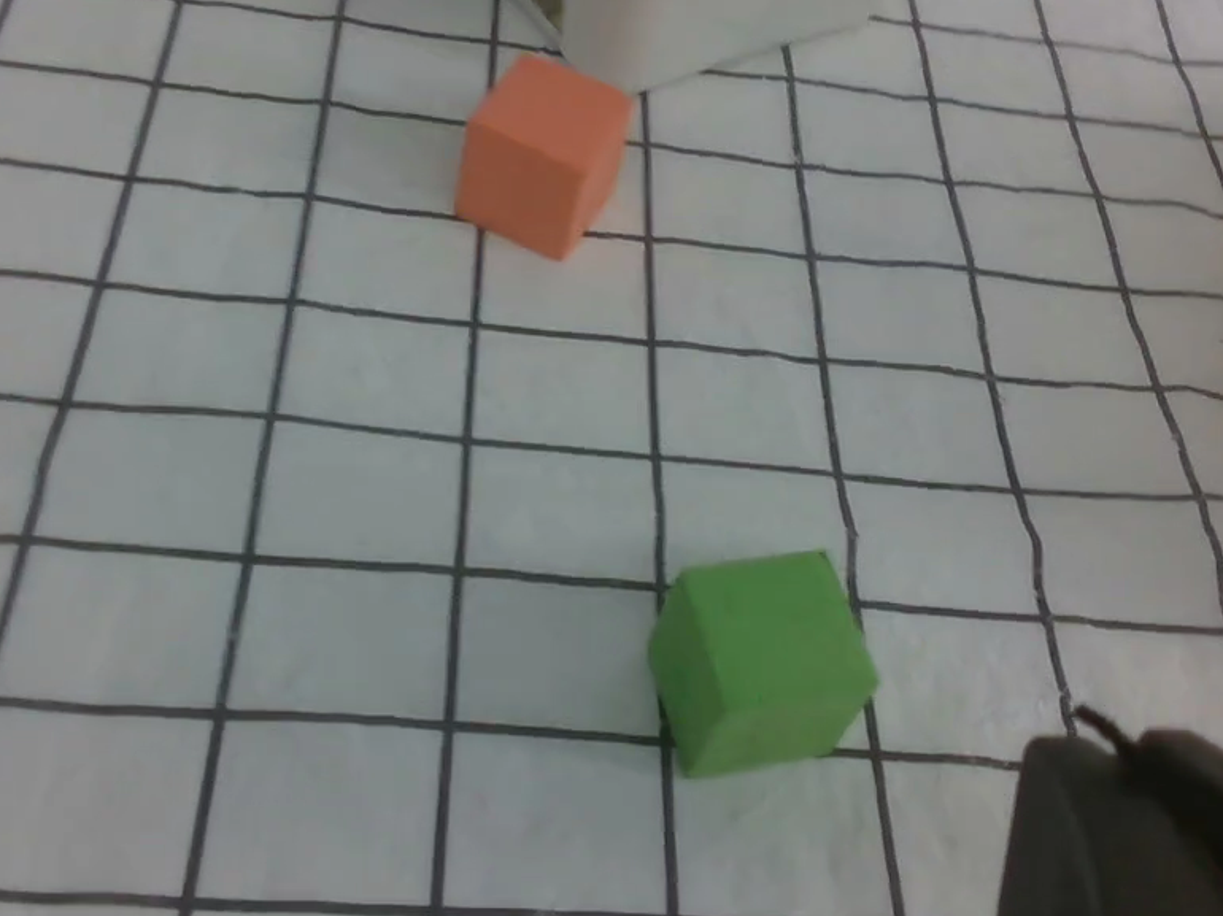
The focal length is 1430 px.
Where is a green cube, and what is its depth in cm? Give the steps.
Position in the image: (761, 662)
Opposite edges: (655, 682), (865, 639)
Apparent size = sqrt((865 - 655)^2 + (682 - 639)^2) = 214 px
Real size: about 4.7 cm
Distance = focal length * real size / apparent size = 1430 * 4.7 / 214 = 31.4 cm
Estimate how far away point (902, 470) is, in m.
0.376
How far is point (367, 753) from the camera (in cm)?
30.4
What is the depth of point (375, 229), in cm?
39.7
